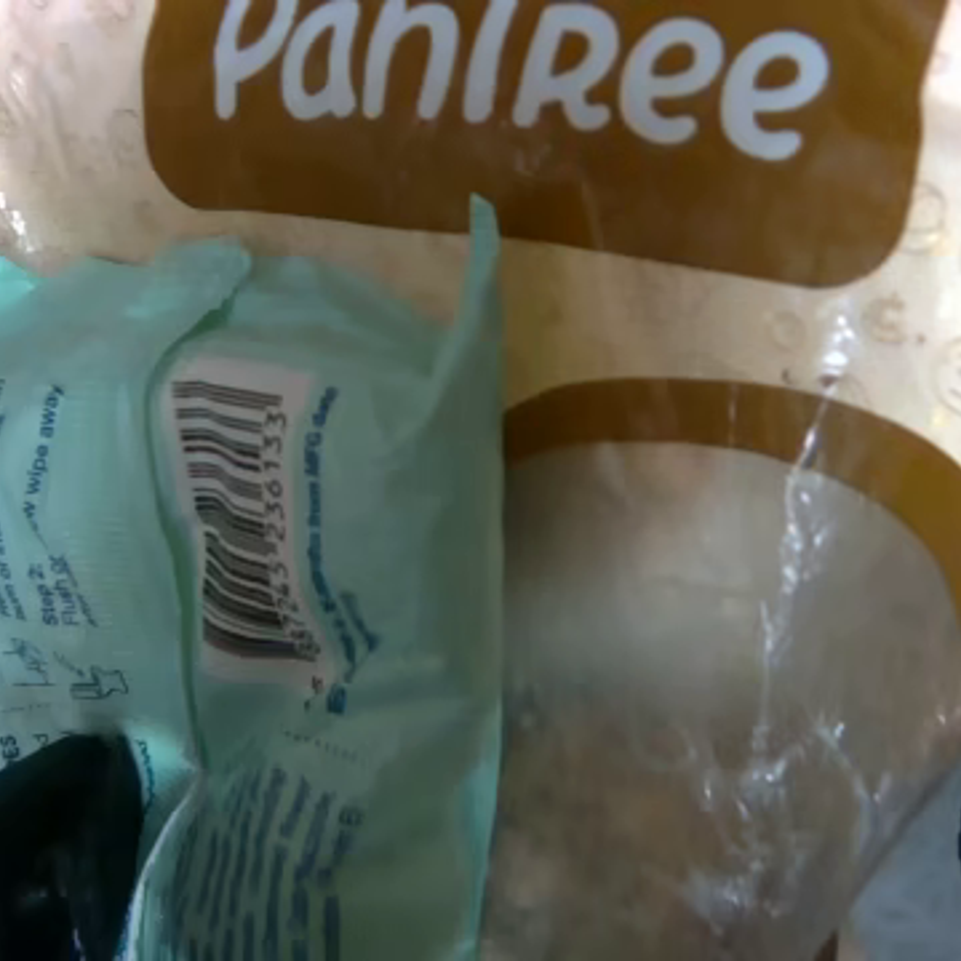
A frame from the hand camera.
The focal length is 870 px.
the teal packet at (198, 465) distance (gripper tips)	0.053 m
